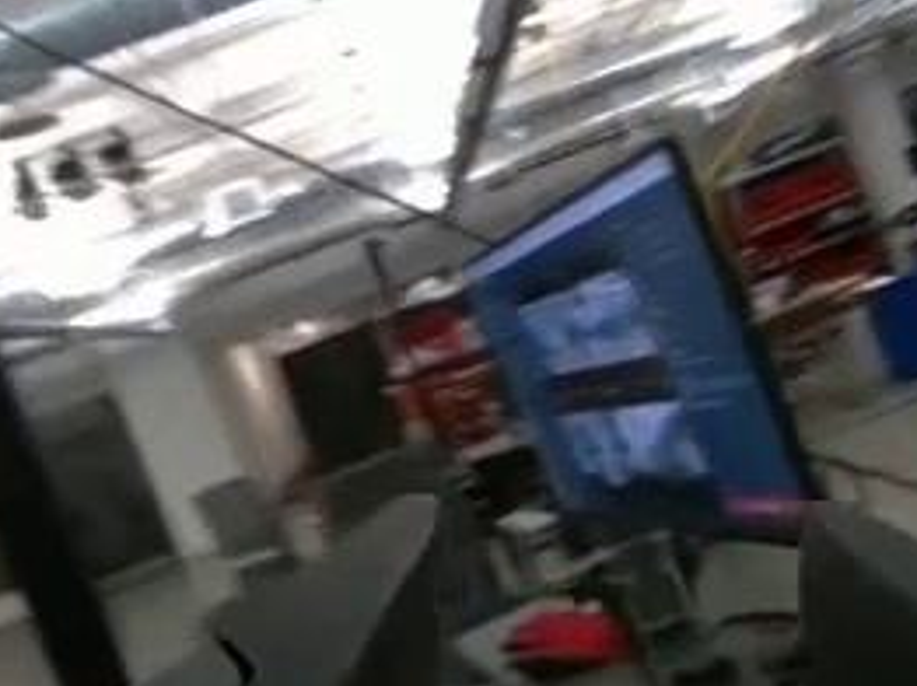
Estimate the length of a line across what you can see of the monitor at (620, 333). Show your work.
Physical size ~ 40.3 cm
Edges: (563, 204), (707, 527)
Size in the image = sqrt((707 - 563)**2 + (527 - 204)**2) = 354 px
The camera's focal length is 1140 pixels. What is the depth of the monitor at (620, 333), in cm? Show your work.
Depth = focal length * physical size / size in the image = 1140 * 40.3 / 354 = 129.8 cm
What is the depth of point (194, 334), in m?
5.368
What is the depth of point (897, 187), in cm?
588.4
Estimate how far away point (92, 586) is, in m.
0.724
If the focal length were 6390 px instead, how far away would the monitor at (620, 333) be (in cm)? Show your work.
Depth = focal length * physical size / size in the image = 6390 * 40.3 / 354 = 727.4 cm
